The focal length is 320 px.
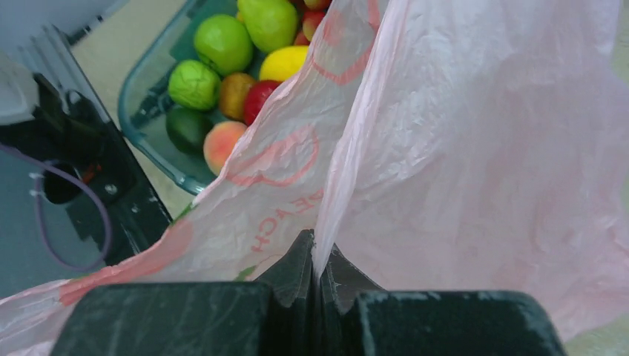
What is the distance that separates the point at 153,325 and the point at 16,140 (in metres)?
0.493

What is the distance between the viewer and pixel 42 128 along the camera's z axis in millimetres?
383

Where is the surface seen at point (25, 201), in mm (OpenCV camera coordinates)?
(-471, 30, 508)

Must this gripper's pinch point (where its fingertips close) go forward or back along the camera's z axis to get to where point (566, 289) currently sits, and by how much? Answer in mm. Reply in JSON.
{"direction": "forward", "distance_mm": 118}

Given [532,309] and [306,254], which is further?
[306,254]

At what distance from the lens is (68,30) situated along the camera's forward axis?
61.1 centimetres

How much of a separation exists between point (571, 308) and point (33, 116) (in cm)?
57.6

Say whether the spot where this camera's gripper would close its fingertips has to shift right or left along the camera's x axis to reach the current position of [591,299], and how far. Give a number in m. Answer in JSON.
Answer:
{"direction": "right", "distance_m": 0.225}

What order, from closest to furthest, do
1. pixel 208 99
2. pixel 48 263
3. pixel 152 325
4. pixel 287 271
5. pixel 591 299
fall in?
pixel 152 325 → pixel 287 271 → pixel 591 299 → pixel 208 99 → pixel 48 263

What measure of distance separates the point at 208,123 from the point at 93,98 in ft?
0.847

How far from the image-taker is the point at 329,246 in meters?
0.115

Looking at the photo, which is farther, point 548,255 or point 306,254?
point 548,255

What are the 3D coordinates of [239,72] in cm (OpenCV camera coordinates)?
(-11.3, -15.4, 45.0)

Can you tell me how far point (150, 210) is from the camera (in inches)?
18.06

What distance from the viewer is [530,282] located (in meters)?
0.270

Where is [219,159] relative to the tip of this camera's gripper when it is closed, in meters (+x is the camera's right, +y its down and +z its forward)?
(-0.117, -0.053, 0.231)

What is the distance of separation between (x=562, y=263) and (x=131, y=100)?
1.685 ft

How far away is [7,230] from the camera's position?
50.2 centimetres

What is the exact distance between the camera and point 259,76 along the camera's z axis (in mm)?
433

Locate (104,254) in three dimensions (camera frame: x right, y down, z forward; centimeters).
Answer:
(-30.4, 10.0, 44.7)

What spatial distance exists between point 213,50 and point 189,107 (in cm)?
8.2

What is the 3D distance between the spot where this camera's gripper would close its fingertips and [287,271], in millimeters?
57

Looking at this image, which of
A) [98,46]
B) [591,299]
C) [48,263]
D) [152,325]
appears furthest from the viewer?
[98,46]

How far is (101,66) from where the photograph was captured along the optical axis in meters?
0.552

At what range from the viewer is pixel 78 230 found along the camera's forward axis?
0.471 m

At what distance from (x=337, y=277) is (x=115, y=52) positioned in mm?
640

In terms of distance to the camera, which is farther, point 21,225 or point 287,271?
point 21,225
